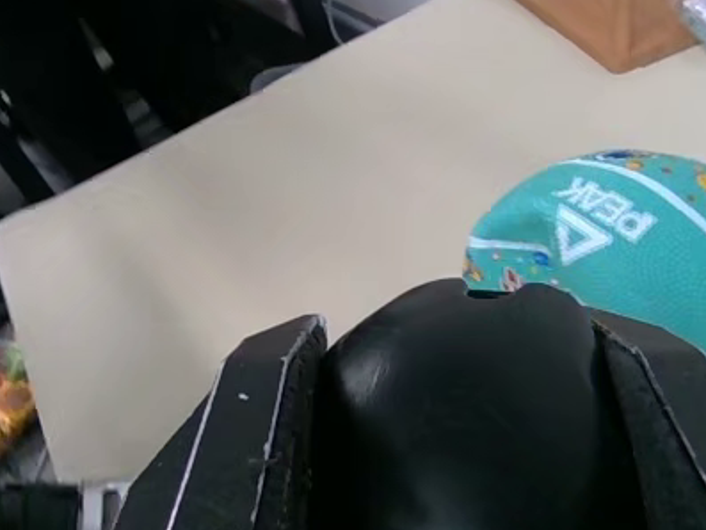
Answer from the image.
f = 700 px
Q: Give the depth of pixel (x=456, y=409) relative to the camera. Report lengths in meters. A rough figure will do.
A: It's roughly 0.07 m from the lens.
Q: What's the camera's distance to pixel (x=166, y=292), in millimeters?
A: Roughly 600 mm.
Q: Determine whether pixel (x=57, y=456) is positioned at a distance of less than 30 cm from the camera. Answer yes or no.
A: no
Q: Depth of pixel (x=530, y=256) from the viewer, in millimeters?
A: Approximately 321 mm.
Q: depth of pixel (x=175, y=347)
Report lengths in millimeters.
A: Depth: 548 mm.
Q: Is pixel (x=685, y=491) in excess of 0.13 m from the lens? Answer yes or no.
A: no
